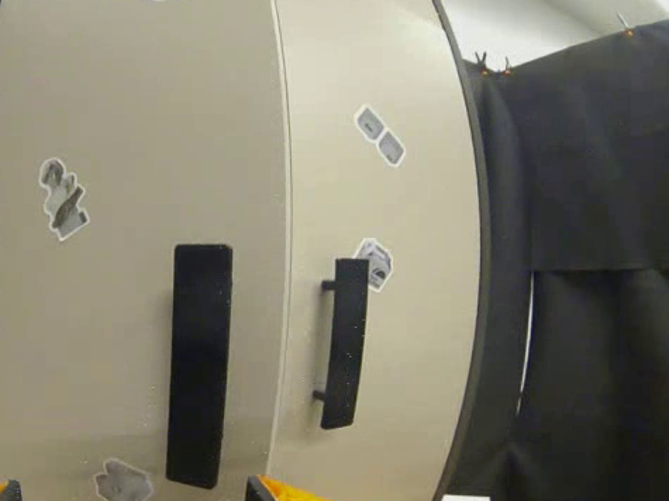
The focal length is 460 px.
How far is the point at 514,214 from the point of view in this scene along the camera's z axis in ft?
3.608

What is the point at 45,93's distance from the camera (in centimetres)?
25.1

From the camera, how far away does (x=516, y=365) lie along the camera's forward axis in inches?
42.68

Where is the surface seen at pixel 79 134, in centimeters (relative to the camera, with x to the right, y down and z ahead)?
(-15.3, -8.9, 24.3)

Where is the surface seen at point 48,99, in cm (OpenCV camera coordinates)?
(-18.4, -12.7, 25.0)

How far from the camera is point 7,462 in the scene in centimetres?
23.0

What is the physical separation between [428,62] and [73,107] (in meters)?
0.320

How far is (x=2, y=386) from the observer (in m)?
0.237

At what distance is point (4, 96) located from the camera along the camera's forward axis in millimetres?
256

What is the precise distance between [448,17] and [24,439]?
641 millimetres

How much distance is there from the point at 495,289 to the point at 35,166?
1.009m

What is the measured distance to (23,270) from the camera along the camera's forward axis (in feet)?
0.792

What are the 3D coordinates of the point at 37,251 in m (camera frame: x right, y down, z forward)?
(-0.187, -0.002, 0.241)

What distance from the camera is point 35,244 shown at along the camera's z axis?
24.2 cm

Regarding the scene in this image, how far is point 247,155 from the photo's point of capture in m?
0.229
